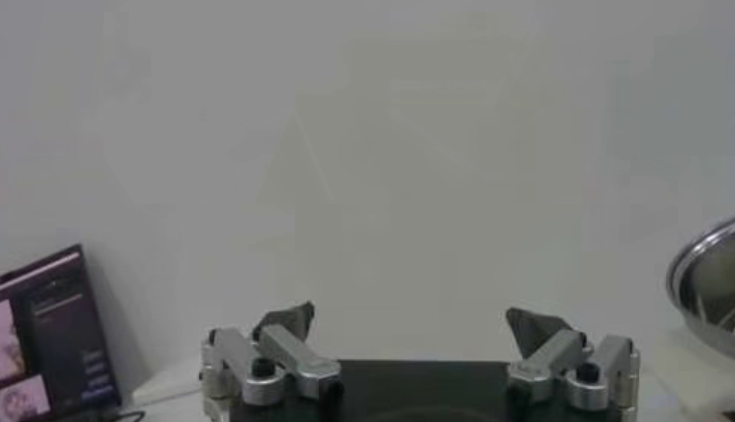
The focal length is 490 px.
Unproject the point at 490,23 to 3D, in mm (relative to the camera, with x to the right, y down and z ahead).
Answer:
(157, -239, 611)

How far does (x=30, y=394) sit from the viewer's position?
31.13 inches

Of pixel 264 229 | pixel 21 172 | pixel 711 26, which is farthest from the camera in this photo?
pixel 21 172

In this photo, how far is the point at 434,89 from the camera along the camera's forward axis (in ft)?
2.10

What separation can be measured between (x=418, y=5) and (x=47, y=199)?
0.65m

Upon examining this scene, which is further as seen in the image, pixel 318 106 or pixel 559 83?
pixel 318 106

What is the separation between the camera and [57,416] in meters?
0.78

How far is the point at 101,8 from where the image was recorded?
731 mm

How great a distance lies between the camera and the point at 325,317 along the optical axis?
0.72 m

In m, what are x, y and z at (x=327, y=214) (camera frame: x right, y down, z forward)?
(-0.056, 0.005, 0.701)

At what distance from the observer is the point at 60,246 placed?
80.3 centimetres

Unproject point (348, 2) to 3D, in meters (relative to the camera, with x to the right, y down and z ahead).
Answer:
(-0.025, -0.278, 0.648)

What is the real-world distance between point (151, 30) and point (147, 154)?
0.18m

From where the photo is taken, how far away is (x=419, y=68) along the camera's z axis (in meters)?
0.64

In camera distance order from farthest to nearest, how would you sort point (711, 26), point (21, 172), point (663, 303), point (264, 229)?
point (21, 172) > point (264, 229) > point (663, 303) > point (711, 26)

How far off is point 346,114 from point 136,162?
33.3cm

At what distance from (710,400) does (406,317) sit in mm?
439

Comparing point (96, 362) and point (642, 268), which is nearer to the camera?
point (642, 268)

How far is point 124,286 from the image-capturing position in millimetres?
788

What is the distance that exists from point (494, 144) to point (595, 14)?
0.20m

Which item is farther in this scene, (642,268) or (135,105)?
(135,105)

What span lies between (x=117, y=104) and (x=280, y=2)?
29.4cm

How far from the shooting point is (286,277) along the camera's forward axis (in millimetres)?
728
